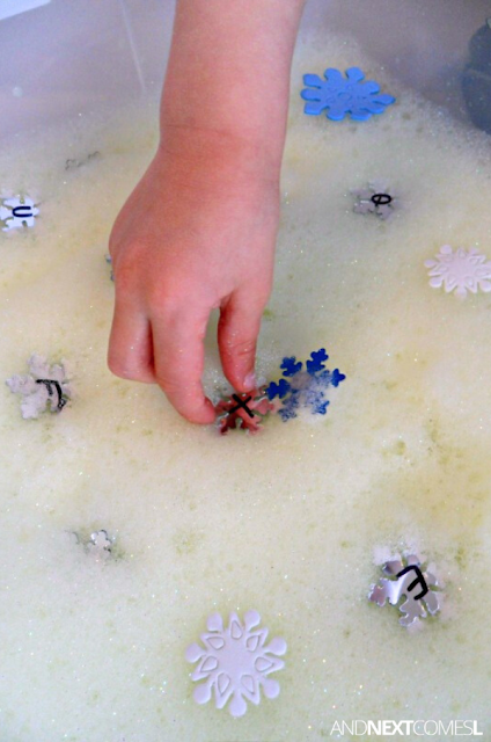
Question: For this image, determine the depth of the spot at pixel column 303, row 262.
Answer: about 21.0 inches

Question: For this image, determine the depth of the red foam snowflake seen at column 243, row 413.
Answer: about 19.1 inches

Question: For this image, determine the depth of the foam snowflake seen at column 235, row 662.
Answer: about 17.7 inches

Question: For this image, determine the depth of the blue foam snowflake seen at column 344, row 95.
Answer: about 22.9 inches

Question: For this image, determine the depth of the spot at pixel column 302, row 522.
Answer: about 18.8 inches

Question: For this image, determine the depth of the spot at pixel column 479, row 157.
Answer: about 21.8 inches

